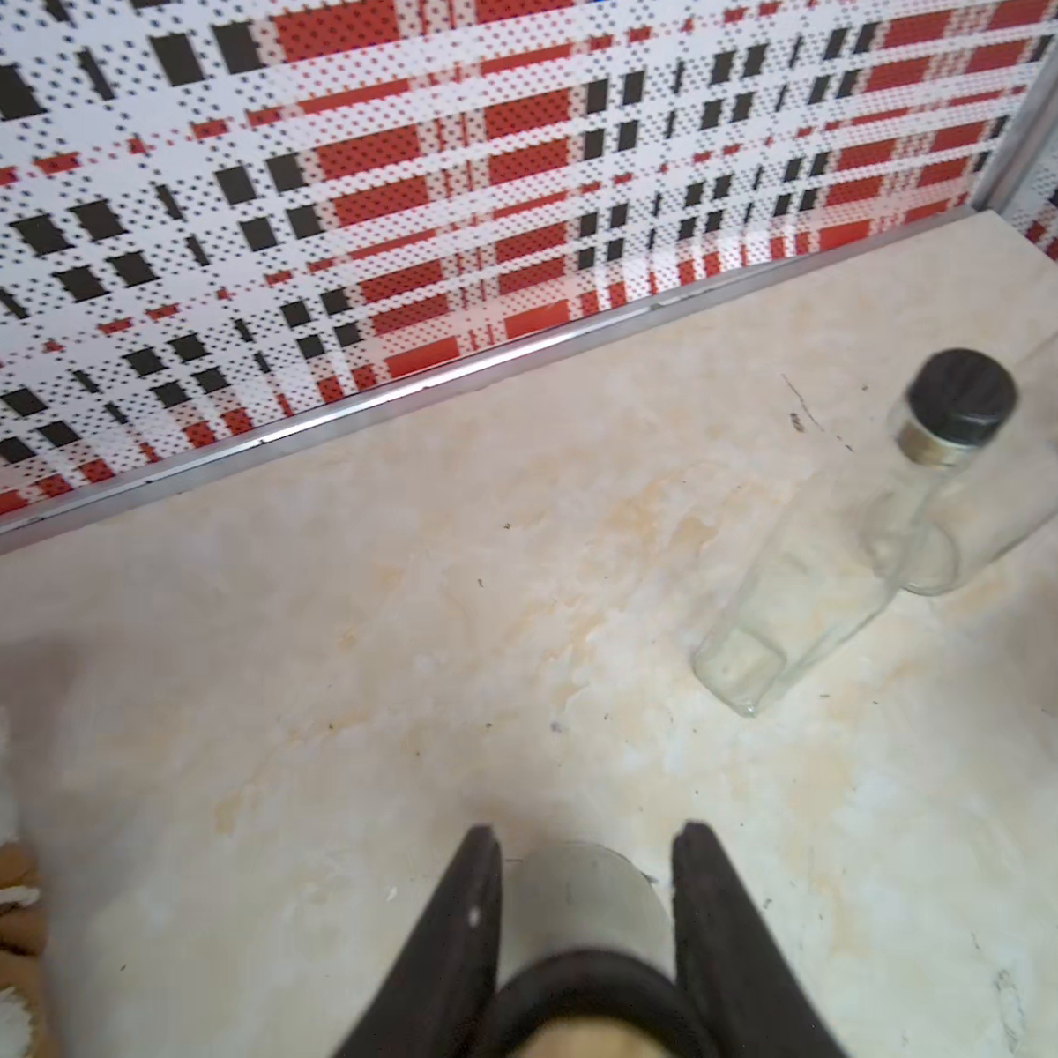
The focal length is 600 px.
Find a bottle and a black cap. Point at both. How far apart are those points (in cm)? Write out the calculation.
Bottle: pixel (825, 570), depth ≈ 24.3 cm
Black cap: pixel (960, 394), depth ≈ 17.6 cm
Difference in the image plane ≈ 5.6 cm
Depth difference = 24.3 − 17.6 = 6.7 cm
Straight-line distance = √(difference in the image plane² + depth difference²) = √(5.6² + 6.7²) = 8.7 cm
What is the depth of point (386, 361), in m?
0.54
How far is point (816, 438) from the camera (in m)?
0.51
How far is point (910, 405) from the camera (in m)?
0.18
